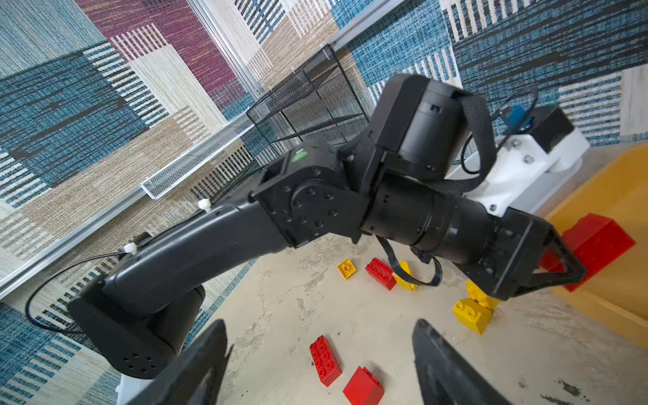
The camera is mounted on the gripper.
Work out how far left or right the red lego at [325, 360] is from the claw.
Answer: right 1.1 cm
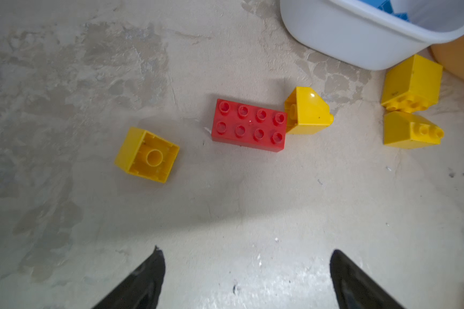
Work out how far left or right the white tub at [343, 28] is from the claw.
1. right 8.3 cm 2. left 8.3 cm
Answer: 1
